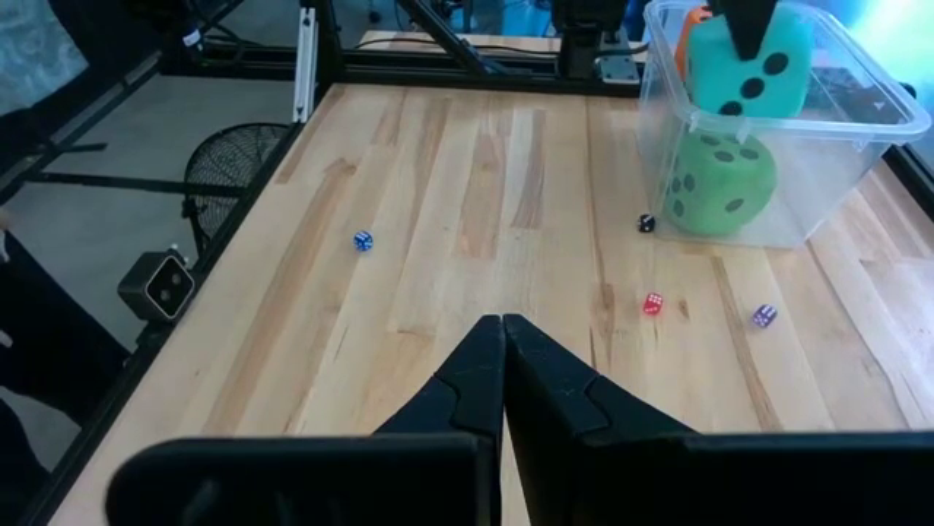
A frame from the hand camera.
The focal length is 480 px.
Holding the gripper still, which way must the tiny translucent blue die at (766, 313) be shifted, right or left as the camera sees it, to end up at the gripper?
Left
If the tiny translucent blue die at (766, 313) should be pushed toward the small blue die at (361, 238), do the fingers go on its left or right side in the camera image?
Right
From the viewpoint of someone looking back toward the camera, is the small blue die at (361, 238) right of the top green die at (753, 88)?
Yes
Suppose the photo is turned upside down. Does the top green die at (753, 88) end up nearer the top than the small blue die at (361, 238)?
No
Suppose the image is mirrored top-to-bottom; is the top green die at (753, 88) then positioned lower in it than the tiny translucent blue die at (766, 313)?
Yes
